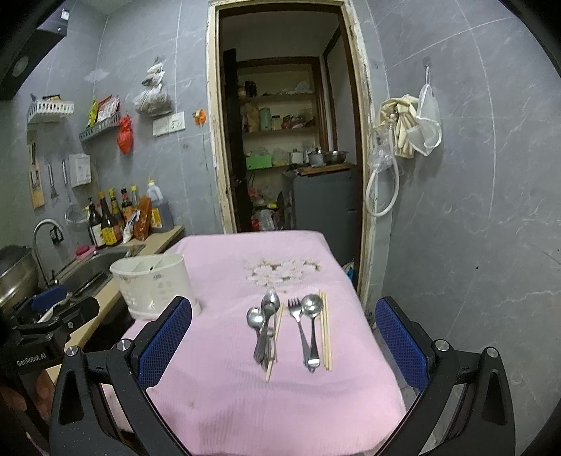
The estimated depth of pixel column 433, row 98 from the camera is 48.4 cm.
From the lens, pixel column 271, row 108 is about 199.4 cm away.
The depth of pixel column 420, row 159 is 69.0 cm.
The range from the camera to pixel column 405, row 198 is 85.7 cm.
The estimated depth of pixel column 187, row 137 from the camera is 84.7 cm.
